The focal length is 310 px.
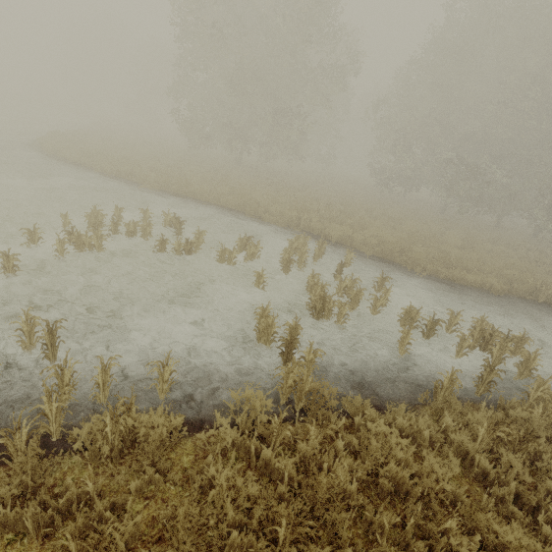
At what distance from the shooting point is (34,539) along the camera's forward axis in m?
2.74

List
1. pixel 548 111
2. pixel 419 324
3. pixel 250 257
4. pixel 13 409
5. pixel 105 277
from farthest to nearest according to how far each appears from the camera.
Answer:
pixel 548 111
pixel 250 257
pixel 419 324
pixel 105 277
pixel 13 409

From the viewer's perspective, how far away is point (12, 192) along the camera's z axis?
1154cm

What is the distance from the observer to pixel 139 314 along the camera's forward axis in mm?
6513

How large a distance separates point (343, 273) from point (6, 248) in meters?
9.50

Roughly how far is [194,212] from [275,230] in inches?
144

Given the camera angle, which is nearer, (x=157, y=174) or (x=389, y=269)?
(x=389, y=269)

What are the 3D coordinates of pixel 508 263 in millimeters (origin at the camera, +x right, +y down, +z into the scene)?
(10409, -569, 14581)

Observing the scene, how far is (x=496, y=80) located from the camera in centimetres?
2503

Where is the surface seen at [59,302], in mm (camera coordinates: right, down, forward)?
(-4487, 533, 6323)

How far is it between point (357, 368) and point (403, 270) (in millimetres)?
7359

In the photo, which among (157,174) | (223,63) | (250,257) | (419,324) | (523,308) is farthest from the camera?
(223,63)

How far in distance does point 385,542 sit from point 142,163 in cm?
2112

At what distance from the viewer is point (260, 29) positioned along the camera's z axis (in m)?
22.0

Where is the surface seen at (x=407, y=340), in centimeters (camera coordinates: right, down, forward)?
(279, 137, 686)

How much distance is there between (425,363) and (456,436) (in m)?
2.47

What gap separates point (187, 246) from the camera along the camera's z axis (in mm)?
9174

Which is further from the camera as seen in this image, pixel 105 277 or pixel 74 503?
pixel 105 277

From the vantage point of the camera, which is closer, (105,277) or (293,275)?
(105,277)

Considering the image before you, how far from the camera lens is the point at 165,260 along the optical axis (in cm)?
922

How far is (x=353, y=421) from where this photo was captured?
496 centimetres
